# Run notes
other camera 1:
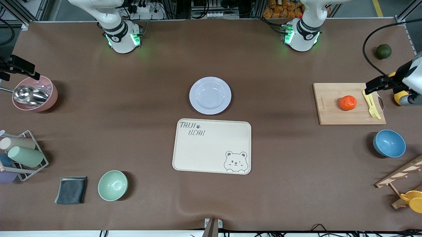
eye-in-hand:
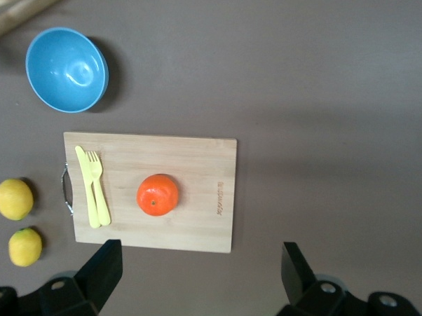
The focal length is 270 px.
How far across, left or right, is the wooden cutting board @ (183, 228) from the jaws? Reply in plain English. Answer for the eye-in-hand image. The TCP must translate sideways to align with the wooden cutting board @ (183, 228), by 0.064 m to the left.
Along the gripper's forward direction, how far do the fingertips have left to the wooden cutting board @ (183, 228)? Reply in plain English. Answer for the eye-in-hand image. Counting only the direction the gripper points, the wooden cutting board @ (183, 228) is ahead of the jaw tips by 0.382 m.
